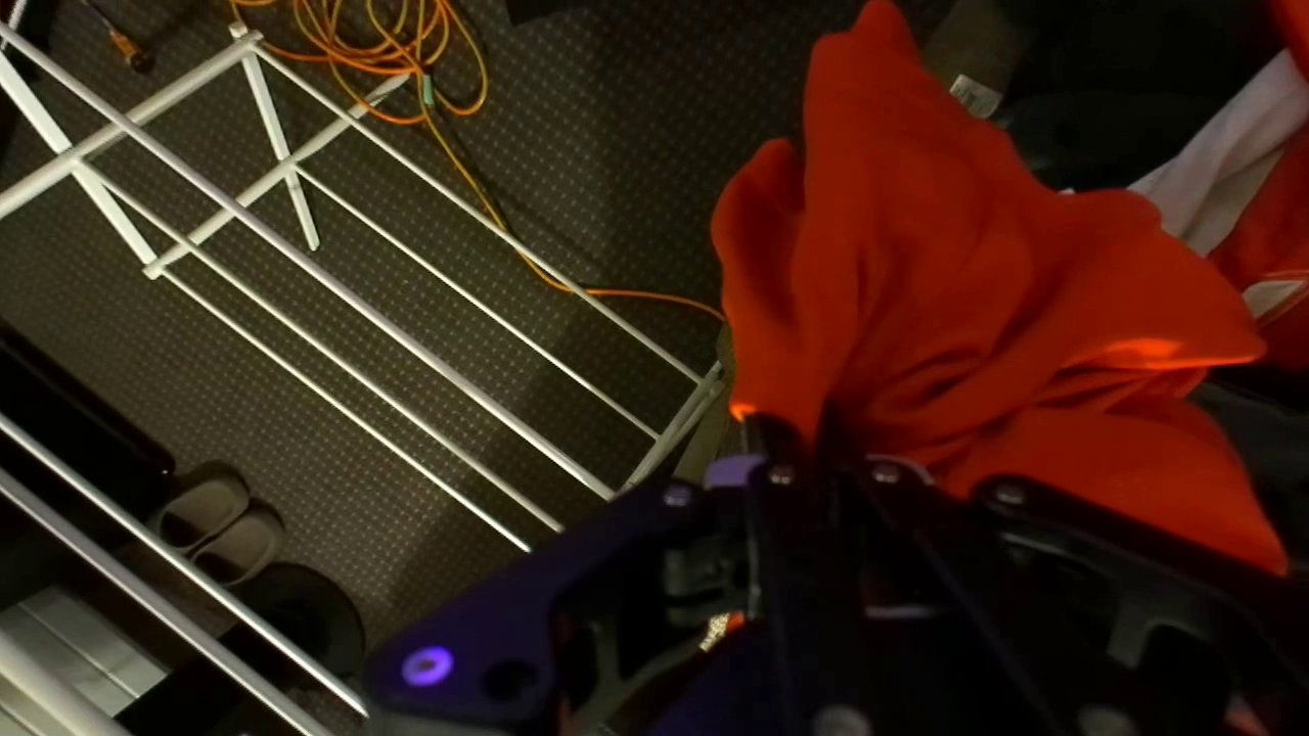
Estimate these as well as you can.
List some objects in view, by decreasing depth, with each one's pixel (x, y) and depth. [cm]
1. gray slipper: [240, 551], 152.0 cm
2. gray slipper: [198, 513], 151.5 cm
3. white drying rack: [156, 244], 138.3 cm
4. black cloth: [1106, 93], 49.4 cm
5. white cloth: [1201, 193], 44.4 cm

